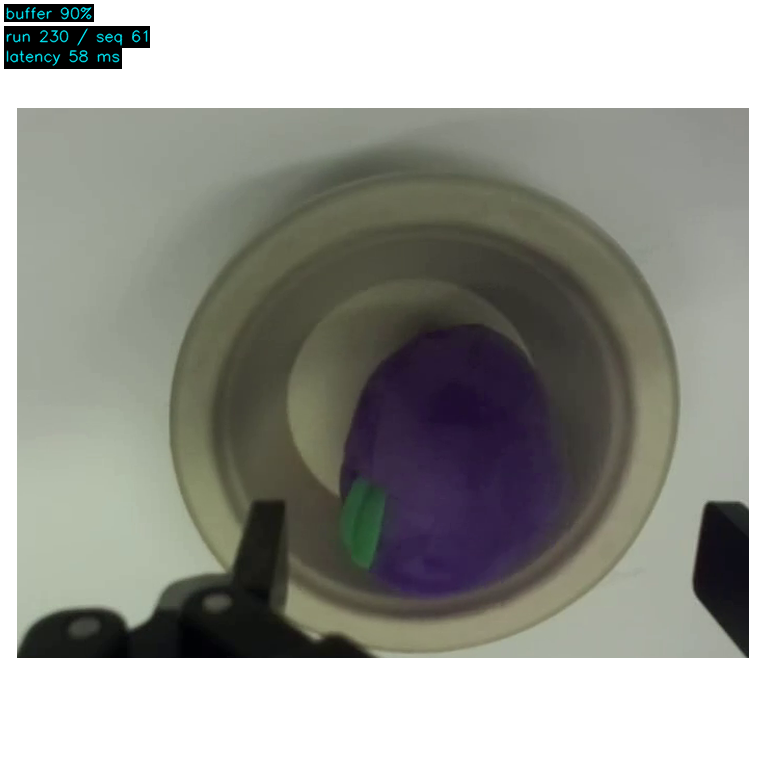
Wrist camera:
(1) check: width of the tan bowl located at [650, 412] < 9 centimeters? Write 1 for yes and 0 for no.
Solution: 0
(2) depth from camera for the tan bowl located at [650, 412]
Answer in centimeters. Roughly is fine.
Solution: 24
